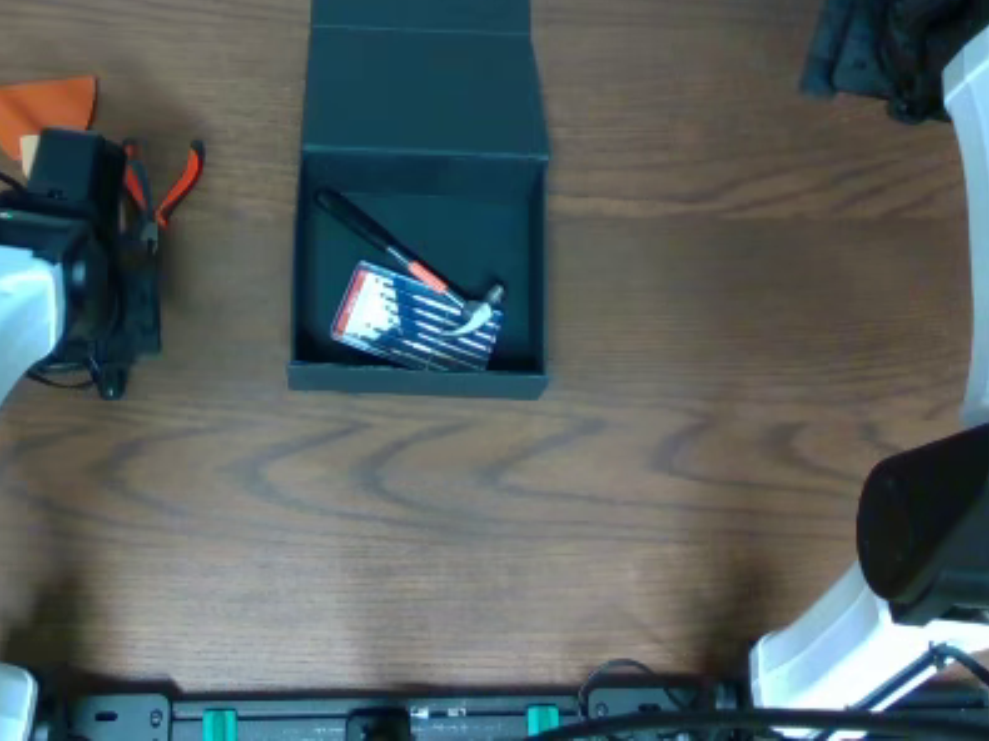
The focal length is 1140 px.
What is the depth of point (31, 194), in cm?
69.7
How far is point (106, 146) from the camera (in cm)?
72.6
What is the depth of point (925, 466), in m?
0.481
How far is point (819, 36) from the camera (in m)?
0.715
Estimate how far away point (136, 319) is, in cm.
80.6
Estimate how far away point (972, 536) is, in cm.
45.3
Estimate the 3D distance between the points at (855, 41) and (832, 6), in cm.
3.7
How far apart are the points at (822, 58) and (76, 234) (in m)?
0.469
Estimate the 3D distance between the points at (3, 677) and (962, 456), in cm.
50.5
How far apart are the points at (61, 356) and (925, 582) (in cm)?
55.2
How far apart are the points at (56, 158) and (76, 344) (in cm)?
12.9
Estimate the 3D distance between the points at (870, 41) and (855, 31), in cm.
1.1
